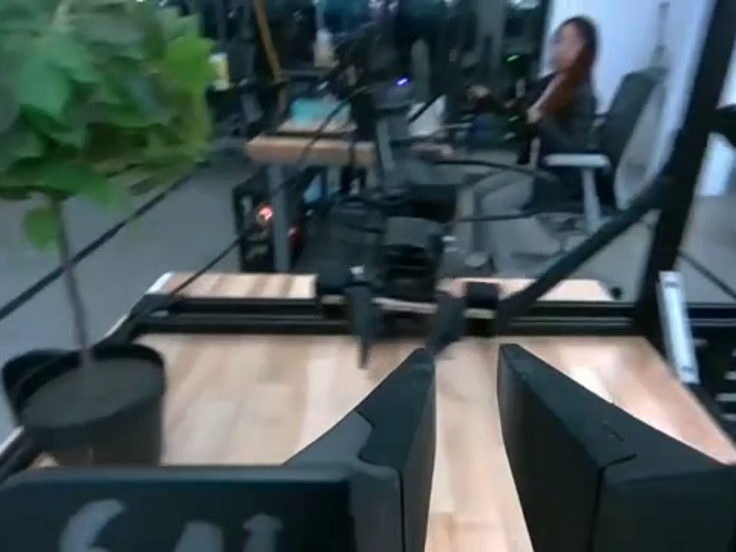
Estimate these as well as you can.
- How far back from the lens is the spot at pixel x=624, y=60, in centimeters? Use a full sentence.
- The spot at pixel x=624, y=60 lies at roughly 390.9cm from the camera.
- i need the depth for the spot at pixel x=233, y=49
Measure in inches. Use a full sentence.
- The spot at pixel x=233, y=49 appears at a camera distance of 169.6in.
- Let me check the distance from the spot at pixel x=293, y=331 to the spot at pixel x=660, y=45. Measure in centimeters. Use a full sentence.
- The distance from the spot at pixel x=293, y=331 to the spot at pixel x=660, y=45 is 440.8cm.
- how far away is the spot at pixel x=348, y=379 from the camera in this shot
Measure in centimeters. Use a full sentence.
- The distance between the lens and the spot at pixel x=348, y=379 is 63.9cm.
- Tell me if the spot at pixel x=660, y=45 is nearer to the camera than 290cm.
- no
